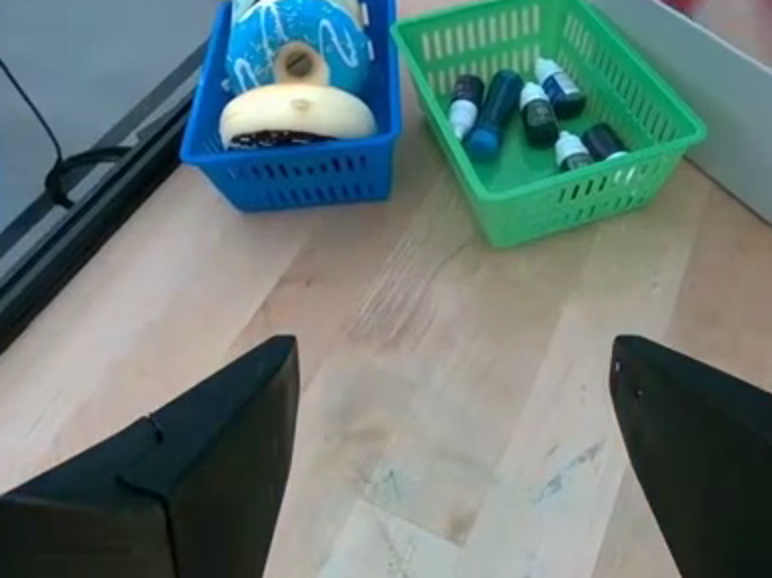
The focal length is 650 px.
The green basket at (483, 37), when compared with the blue basket at (271, 179) in the photo, sits on the right.
The blue basket at (271, 179) is the target; the vertical direction the green basket at (483, 37) needs to travel in the image is down.
